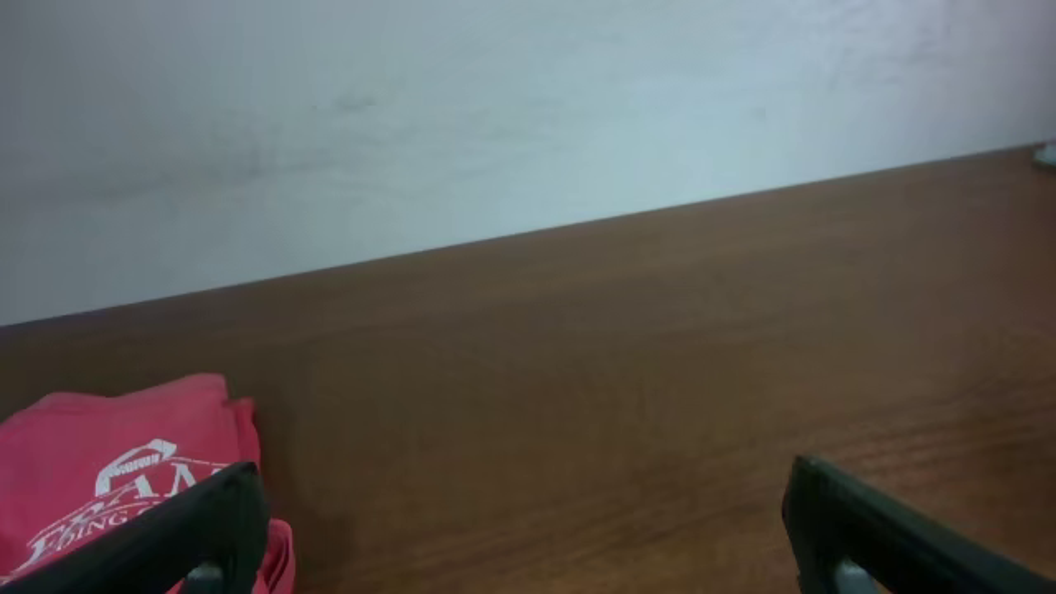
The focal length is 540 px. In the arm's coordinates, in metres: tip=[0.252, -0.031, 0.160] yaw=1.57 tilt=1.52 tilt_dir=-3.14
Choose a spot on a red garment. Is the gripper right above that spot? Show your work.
Red garment: pixel (101, 454)
Where the gripper would land: below the picture
Gap right in the picture ≈ -0.256 m
Gap up in the picture ≈ 0.152 m
Picture right, in the arm's axes = (cos(yaw), sin(yaw)) = (cos(1.57), sin(1.57)) = (0.001, 1.000)
Picture up, in the arm's axes = (-sin(yaw), cos(yaw)) = (-1.000, 0.001)
Move = gap right * picture right + gap up * picture up = -0.256 * (0.001, 1.000) + 0.152 * (-1.000, 0.001) = (-0.152, -0.256) m
New position = tip + move = (0.252, -0.031) + (-0.152, -0.256) = (0.100, -0.287) m
Distance to move = sqrt((-0.152)^2 + (-0.256)^2) = 0.298 m
Lined up (within 0.02 m)? 0.298 >= 0.02, so no
